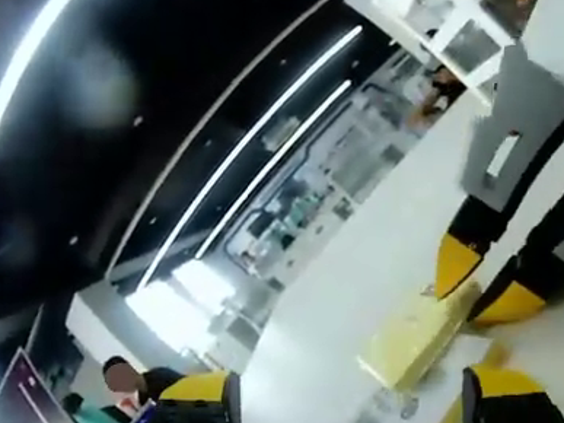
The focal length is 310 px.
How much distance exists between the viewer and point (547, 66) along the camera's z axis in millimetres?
44

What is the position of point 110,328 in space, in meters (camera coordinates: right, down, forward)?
(-2.287, 1.413, 3.329)

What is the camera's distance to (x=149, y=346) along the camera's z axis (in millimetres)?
3566

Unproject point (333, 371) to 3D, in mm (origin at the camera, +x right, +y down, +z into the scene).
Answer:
(42, 147, 256)

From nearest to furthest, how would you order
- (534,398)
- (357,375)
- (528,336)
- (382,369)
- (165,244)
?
(534,398) → (528,336) → (382,369) → (357,375) → (165,244)

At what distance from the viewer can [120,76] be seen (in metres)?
2.118

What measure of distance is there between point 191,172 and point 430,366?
14.560ft

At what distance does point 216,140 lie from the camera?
13.865ft

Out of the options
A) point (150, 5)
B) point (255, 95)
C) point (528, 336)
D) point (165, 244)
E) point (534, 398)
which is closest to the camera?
point (534, 398)

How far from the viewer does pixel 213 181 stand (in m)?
4.841

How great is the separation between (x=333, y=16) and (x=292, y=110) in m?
1.735

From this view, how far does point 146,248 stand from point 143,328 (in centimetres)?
133.0

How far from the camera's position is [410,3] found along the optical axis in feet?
0.984

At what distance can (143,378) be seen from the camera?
5.044 ft

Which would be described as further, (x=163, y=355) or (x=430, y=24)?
(x=163, y=355)

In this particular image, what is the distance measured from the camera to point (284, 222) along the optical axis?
5.254 meters

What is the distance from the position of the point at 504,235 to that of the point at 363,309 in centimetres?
17.9

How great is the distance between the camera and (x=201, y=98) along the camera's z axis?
127.96 inches

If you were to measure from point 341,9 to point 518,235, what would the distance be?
14.779ft

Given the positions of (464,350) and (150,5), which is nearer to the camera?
(464,350)

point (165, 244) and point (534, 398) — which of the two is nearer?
point (534, 398)

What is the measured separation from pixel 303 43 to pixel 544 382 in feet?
14.573

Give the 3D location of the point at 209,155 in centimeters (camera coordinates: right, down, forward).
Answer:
(-106.9, -80.1, 434.7)
